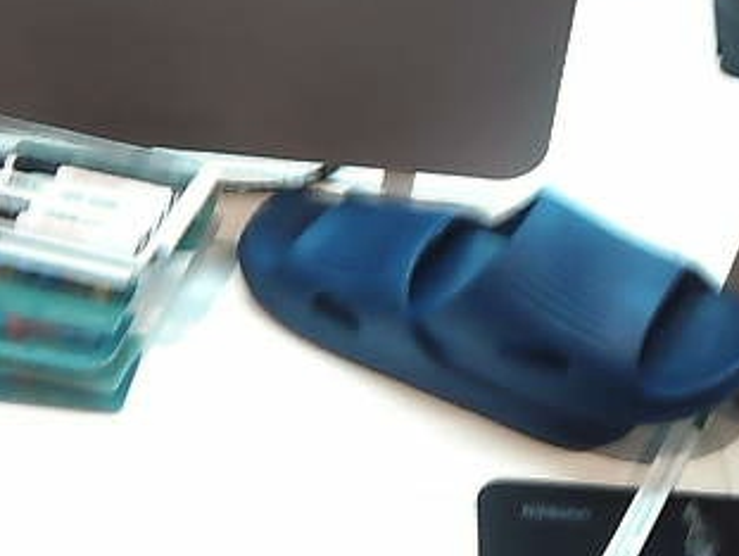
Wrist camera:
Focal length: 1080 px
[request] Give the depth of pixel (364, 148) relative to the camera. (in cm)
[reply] 75.5 cm
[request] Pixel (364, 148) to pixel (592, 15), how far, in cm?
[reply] 36.8 cm
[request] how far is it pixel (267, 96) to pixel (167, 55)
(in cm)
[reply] 6.8 cm
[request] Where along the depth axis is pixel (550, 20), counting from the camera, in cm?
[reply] 68.0 cm
